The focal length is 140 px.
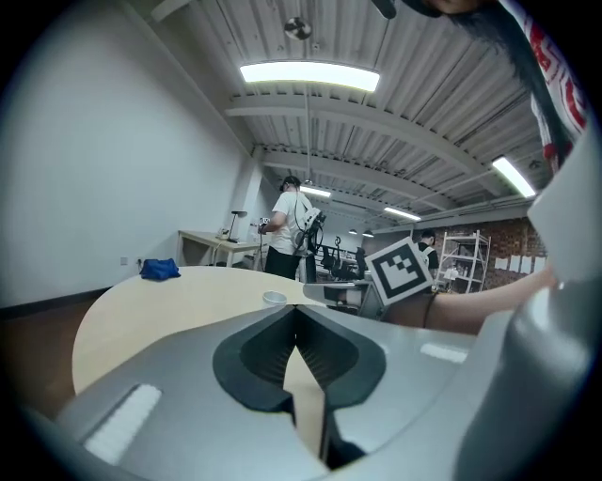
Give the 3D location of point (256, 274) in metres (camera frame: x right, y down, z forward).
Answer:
(-0.252, 0.211, 0.819)

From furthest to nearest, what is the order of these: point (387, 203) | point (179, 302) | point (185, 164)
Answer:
point (387, 203), point (185, 164), point (179, 302)

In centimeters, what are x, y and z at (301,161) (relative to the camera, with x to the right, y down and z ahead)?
(6.5, -162.7, 271.3)

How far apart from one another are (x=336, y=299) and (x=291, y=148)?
3120 millimetres

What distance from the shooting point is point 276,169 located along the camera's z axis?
147.76 inches

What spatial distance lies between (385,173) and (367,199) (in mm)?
1321

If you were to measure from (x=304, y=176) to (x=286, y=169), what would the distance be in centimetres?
53.0

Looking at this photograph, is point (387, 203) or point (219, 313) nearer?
point (219, 313)

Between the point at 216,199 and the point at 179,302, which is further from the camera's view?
the point at 216,199

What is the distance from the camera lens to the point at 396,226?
4.139 meters

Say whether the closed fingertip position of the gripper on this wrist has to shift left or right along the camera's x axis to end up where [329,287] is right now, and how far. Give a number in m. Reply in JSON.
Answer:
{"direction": "right", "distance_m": 0.040}

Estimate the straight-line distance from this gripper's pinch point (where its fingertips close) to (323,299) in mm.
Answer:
113

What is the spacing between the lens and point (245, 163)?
102.35 inches

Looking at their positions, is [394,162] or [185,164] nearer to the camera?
[185,164]

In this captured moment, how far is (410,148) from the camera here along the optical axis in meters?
1.658

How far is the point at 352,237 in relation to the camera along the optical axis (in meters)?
4.161

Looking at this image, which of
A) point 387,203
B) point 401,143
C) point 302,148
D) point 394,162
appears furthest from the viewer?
point 387,203

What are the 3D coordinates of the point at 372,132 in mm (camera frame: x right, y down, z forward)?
(1097, -1575, 1659)

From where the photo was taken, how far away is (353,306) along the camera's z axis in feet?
0.611

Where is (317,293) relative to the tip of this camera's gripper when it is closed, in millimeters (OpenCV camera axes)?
(23, 33, 109)

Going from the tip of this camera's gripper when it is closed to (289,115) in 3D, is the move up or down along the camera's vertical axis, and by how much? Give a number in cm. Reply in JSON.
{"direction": "up", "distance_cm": 160.8}

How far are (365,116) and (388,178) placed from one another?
1.688 meters

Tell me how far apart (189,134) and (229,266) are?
65.24 inches

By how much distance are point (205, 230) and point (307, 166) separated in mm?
2228

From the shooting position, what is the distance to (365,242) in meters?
4.208

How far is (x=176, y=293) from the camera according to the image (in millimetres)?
370

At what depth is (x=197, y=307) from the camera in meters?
0.351
